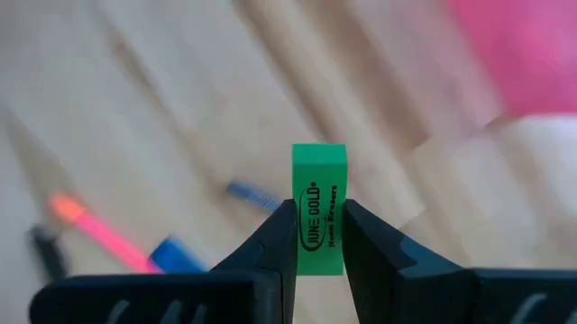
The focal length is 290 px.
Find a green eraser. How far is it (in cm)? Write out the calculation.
Location: (319, 158)
Edge pixels: (320, 144), (320, 274)
Span in pixels = 274 − 144 = 130 px
Real span ≈ 4.6 cm
Depth = focal length × real span ÷ span in pixels = 290 × 4.6 ÷ 130 = 10.3 cm
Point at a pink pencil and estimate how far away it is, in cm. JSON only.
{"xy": [70, 211], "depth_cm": 21.6}
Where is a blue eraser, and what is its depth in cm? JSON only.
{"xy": [173, 259], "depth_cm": 22.5}
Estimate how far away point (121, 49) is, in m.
0.229
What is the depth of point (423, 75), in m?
0.258
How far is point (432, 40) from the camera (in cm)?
26.0
